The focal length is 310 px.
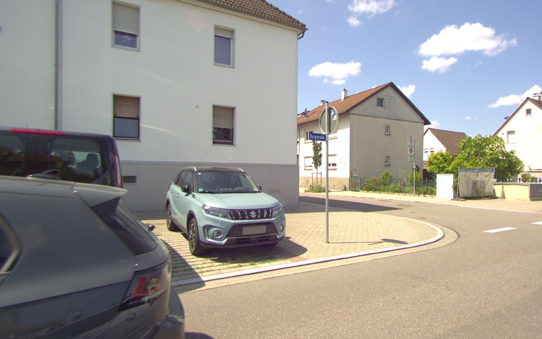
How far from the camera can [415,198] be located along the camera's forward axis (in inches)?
747

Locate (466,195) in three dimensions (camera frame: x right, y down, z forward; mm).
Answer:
(12934, 1646, 19669)

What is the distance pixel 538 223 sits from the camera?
9.34m

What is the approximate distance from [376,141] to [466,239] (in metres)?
23.8

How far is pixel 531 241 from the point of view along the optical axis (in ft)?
22.4

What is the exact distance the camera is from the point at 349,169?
2826cm

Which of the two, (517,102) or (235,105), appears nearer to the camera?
(235,105)

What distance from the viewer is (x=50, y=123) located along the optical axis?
385 inches

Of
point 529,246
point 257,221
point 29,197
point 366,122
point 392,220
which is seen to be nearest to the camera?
point 29,197

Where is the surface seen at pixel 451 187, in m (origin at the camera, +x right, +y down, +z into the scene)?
(11.66, 1.13, 19.26)

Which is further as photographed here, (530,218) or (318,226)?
(530,218)

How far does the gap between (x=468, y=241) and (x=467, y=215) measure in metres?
5.07

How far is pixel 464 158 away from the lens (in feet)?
71.5

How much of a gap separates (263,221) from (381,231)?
3983 millimetres

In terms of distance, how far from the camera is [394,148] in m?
30.9

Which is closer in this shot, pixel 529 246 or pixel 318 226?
pixel 529 246

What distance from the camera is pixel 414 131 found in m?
32.1

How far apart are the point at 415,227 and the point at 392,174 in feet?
77.2

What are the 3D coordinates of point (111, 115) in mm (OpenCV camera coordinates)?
(-5508, -1801, 10836)

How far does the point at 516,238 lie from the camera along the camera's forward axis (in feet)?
23.5

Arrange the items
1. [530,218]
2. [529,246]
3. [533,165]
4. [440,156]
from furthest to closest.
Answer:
[533,165] > [440,156] > [530,218] > [529,246]

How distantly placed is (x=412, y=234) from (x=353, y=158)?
21541 mm

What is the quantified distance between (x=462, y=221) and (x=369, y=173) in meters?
19.7
